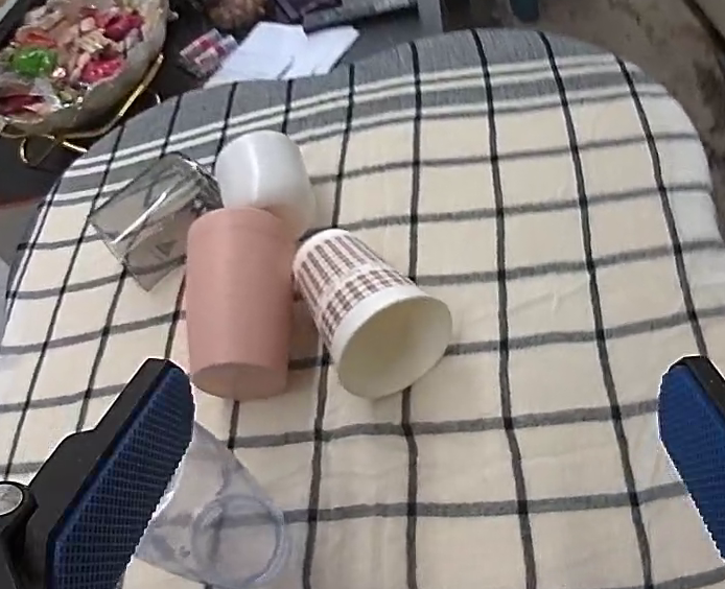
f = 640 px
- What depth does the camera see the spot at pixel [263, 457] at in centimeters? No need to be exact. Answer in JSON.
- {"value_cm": 38}
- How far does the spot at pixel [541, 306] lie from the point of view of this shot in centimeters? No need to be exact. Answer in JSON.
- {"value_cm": 39}
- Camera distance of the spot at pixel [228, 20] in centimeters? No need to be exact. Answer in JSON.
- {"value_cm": 84}
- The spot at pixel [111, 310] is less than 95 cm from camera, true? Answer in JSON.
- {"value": true}
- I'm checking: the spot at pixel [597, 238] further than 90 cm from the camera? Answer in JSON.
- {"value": false}
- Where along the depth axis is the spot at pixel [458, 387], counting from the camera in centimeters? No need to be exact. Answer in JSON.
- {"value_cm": 38}
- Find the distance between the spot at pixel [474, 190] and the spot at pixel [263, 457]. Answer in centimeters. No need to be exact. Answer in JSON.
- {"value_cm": 24}
